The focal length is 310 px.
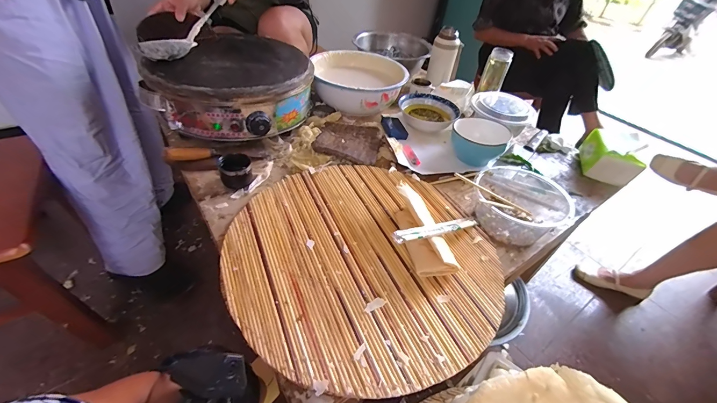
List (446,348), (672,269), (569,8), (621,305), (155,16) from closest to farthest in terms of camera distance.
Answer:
1. (446,348)
2. (155,16)
3. (672,269)
4. (621,305)
5. (569,8)

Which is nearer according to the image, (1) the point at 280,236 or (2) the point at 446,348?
(2) the point at 446,348

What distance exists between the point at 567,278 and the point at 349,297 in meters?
1.028

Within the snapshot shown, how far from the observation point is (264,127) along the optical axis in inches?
27.34

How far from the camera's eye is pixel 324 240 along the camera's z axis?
1.743 ft

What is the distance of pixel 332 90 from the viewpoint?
83.4cm

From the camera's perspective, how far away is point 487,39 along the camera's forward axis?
153.9 cm

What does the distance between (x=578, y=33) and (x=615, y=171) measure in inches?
47.19

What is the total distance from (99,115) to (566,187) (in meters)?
1.163

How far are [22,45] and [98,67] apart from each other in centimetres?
15.1

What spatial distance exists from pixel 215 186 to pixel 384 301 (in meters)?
0.417

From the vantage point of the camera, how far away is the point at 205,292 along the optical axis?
3.133ft

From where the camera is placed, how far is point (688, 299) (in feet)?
3.549

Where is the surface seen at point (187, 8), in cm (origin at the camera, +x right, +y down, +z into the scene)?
(-45.5, -51.5, 82.2)

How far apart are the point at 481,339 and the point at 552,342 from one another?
69.3cm

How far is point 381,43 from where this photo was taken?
4.027 ft

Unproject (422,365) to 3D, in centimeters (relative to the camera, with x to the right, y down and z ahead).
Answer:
(8.1, 20.8, 39.0)

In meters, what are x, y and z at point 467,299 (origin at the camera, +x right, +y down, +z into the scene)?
(0.166, 0.149, 0.469)

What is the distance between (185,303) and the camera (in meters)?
0.936

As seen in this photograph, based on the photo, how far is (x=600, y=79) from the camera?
1.304 m

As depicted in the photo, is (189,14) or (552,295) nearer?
(189,14)

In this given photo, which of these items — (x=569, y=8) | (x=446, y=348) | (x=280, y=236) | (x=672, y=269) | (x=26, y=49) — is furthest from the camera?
(x=569, y=8)

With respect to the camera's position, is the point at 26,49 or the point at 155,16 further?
the point at 155,16
